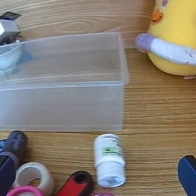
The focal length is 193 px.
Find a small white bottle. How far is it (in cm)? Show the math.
Location: (109, 162)
Edges: (94, 161), (125, 160)
Size in the image = √((125 - 94)² + (161 - 160)²) = 31 px
Physical size ≈ 2.9 cm
Distance = focal length × physical size / size in the image = 193 × 2.9 / 31 = 18.1 cm
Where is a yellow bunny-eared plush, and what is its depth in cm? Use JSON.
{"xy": [187, 28], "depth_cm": 23.1}
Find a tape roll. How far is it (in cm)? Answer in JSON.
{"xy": [35, 177], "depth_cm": 18.4}
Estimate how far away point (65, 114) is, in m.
0.221
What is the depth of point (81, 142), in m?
0.227
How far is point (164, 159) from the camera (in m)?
0.194
